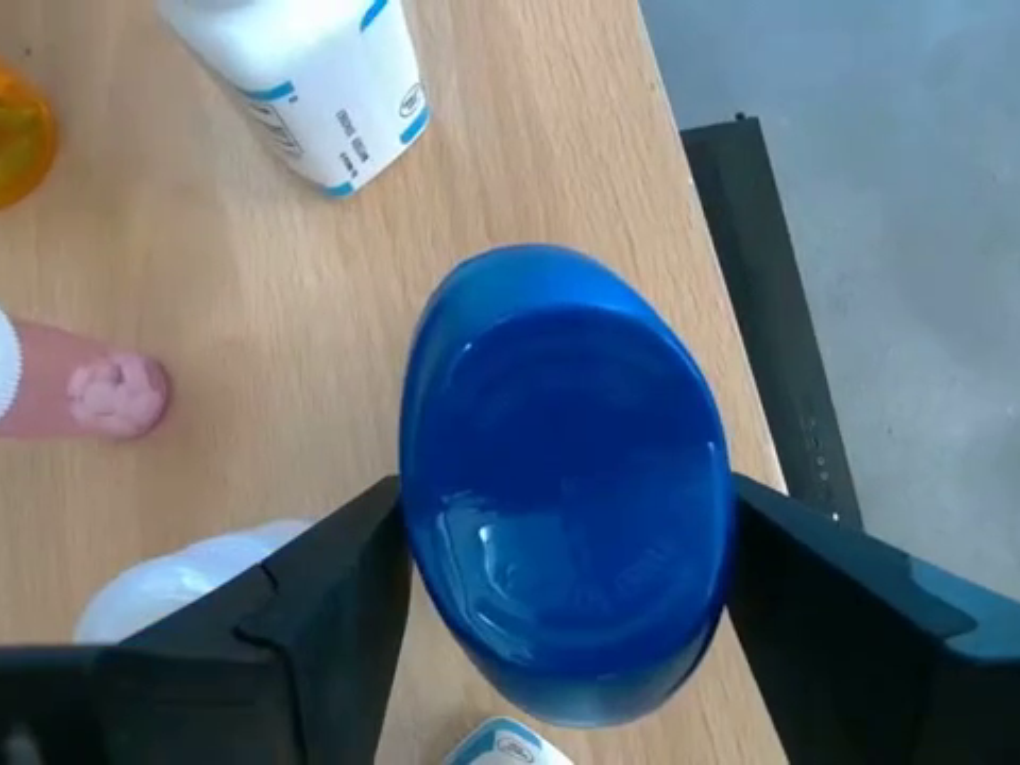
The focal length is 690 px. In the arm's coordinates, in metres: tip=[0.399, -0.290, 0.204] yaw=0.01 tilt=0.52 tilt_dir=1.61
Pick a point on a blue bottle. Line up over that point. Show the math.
Blue bottle: pixel (562, 506)
Going straight down, the gripper lands at: (573, 501)
Error right in the image ≈ -0.004 m
Error up in the image ≈ 0.000 m
Image right, in the arm's axes = (cos(yaw), sin(yaw)) = (cos(0.01), sin(0.01)) = (1.000, 0.010)
Image up, in the arm's axes = (-sin(yaw), cos(yaw)) = (-0.010, 1.000)
Move = error right × image right + error up × image up = -0.004 × (1.000, 0.010) + 0.000 × (-0.010, 1.000) = (-0.004, 0.000) m
New position = tip + move = (0.399, -0.290) + (-0.004, 0.000) = (0.395, -0.290) m
Distance to move = √((-0.004)² + 0.000²) = 0.004 m
Lined up before the move (within 0.02 m)? 0.004 < 0.02, so yes
